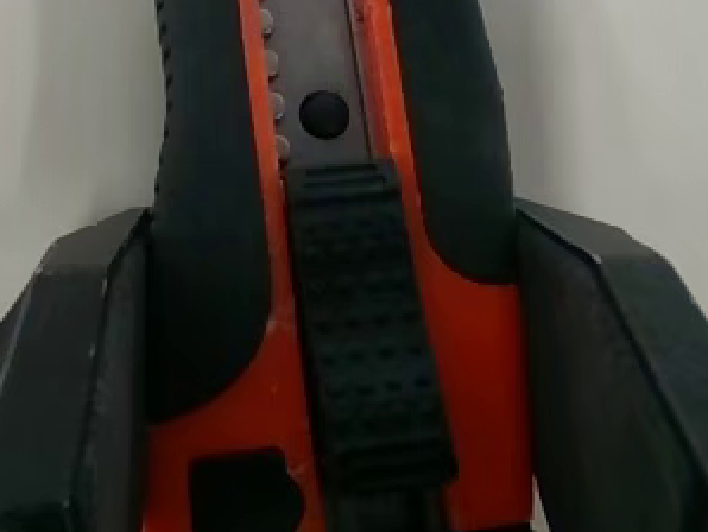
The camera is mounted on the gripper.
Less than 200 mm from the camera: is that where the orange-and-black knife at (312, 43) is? Yep.
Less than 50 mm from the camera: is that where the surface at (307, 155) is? Nope.
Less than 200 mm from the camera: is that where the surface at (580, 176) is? Yep.
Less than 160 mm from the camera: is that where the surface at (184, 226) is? Yep.
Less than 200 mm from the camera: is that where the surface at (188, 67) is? Yep.
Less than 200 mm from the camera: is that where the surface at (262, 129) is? Yep.
